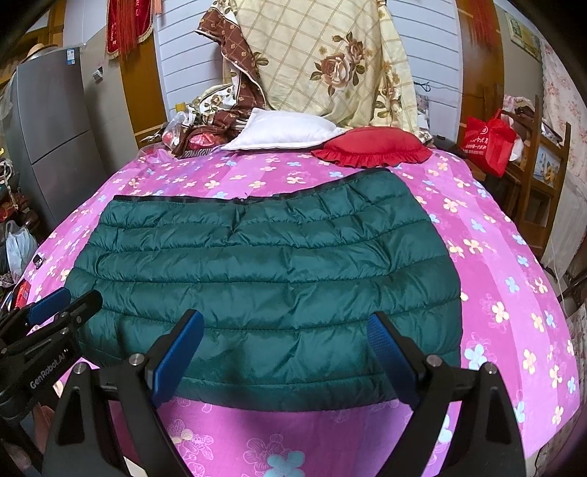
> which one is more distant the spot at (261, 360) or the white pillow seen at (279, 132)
The white pillow seen at (279, 132).
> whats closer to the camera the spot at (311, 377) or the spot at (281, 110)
The spot at (311, 377).
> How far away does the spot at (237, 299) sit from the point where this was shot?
Around 18.0cm.
